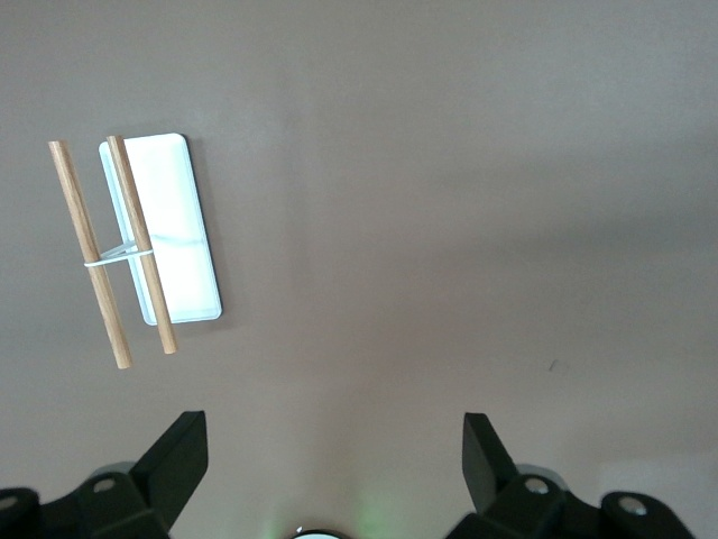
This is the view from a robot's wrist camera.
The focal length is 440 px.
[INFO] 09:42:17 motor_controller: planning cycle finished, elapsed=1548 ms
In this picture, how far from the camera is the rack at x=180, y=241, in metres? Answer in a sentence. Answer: The depth of the rack at x=180, y=241 is 0.559 m.
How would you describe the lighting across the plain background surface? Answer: Dim and uneven, with soft shadows
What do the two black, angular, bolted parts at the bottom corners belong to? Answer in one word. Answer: Gripper
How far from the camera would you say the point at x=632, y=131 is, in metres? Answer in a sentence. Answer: The point at x=632, y=131 appears at a camera distance of 0.524 m.
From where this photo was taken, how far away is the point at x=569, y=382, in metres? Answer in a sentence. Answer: The depth of the point at x=569, y=382 is 0.615 m.
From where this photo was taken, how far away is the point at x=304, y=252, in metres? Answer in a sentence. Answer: From the lens, the point at x=304, y=252 is about 0.567 m away.
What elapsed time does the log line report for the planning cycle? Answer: The log line reports an elapsed time of 1548 ms.
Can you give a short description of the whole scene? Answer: A pale rectangular base with rounded corners and two light wooden rods joined by a thin white bracket sits on a plain grey-brown surface. Two black gripper fingers reach in from the bottom corners, and most of the surface is empty.
